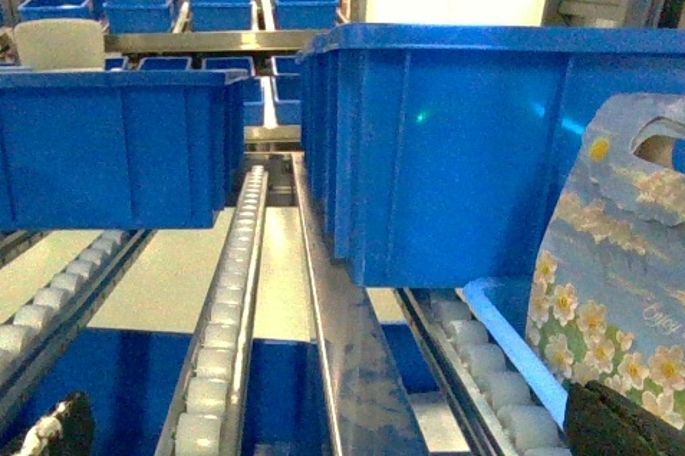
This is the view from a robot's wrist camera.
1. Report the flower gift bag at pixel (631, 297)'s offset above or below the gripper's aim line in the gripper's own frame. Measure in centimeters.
down 6.6
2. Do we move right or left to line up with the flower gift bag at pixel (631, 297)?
right
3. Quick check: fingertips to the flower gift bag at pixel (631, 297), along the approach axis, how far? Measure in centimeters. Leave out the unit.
13.4
